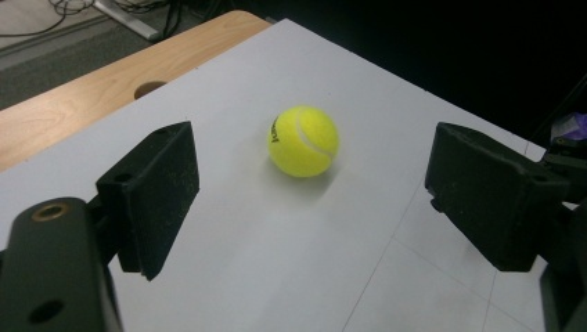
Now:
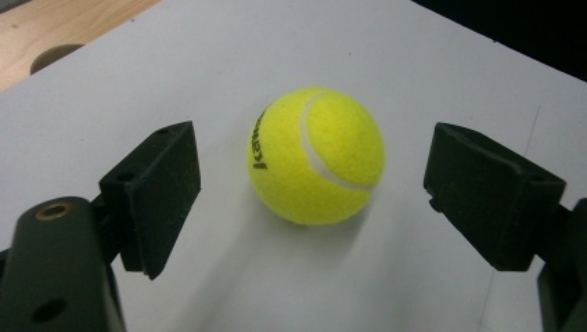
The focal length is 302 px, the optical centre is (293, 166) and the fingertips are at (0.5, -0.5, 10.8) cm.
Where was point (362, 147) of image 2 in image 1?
[324, 132]
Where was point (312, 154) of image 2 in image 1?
[300, 133]
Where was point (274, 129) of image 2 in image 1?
[283, 122]
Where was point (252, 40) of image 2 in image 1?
[269, 83]
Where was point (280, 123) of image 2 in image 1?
[285, 119]
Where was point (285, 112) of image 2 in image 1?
[288, 114]
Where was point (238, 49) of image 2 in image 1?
[260, 88]
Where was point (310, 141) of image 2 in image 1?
[300, 127]
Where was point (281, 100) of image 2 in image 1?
[286, 110]
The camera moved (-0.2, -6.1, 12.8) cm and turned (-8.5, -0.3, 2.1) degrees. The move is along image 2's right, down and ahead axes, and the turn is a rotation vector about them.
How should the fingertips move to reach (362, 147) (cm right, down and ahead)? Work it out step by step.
Same point in image 1: (324, 132)
Lens distortion: small
Corrected for the turn = (324, 132) rotated by (8.5, 0.3, -2.1) degrees = (324, 84)
Parallax in y = 84 - 147 = -63 px
Pixels from centre = 84 - 166 = -82 px
Depth = (focal length · move down - pixels from centre · move ahead) / parallax = (302 · (-6.1) - (-82) · 12.8) / (-63) = (-1842.2 - (-1049.6)) / (-63) = -792.6 / (-63) = 12.6 cm
Right of the camera = (x - centre x) · depth / focal length = (362 - 293) · 12.6 / 302 = 2.9 cm
Down from the camera = (y - centre y) · depth / focal length = (147 - 166) · 12.6 / 302 = -0.8 cm
From the fingertips = (right, down, depth) - fingertips = (2.9, -0.8, 12.6) - (0.5, -0.5, 10.8) = (2.4, -0.3, 1.8) cm
Is that point where the fingertips would close? no
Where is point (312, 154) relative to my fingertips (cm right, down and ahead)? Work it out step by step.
Same point in image 1: (300, 133)
Lens distortion: small
Corrected for the turn = (300, 133) rotated by (8.5, 0.3, -2.1) degrees = (300, 86)
Parallax in y = 86 - 154 = -68 px
Pixels from centre = 86 - 166 = -80 px
Depth = (focal length · move down - pixels from centre · move ahead) / parallax = (302 · (-6.1) - (-80) · 12.8) / (-68) = (-1842.2 - (-1024)) / (-68) = -818.2 / (-68) = 12.0 cm
Right of the camera = (x - centre x) · depth / focal length = (312 - 293) · 12.0 / 302 = 0.8 cm
Down from the camera = (y - centre y) · depth / focal length = (154 - 166) · 12.0 / 302 = -0.5 cm
From the fingertips = (right, down, depth) - fingertips = (0.8, -0.5, 12.0) - (0.5, -0.5, 10.8) = (0.3, 0.0, 1.2) cm
Is that point where the fingertips would close? maybe
